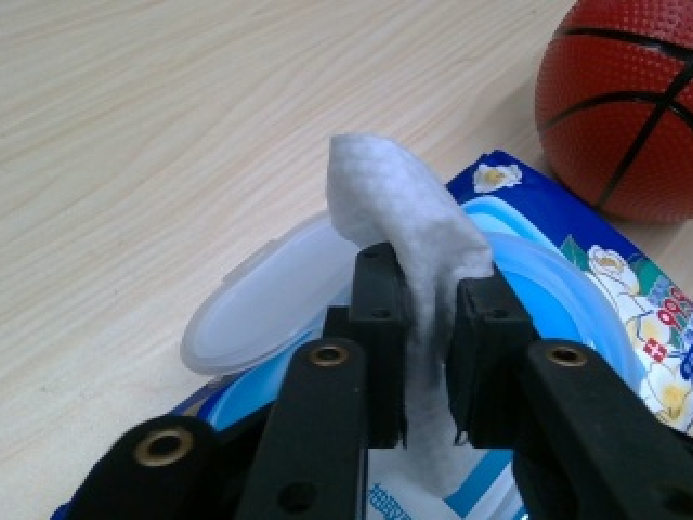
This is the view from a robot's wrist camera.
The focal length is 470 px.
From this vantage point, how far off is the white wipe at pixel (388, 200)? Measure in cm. roughly 9.6 cm
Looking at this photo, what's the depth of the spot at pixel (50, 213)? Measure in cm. roughly 24.4 cm
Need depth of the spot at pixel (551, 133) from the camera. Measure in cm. roughly 22.1 cm
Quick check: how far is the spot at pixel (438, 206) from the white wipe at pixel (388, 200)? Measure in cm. roughly 1.0 cm
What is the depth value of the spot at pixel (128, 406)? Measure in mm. roughly 194 mm
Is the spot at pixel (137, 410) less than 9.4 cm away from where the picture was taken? no
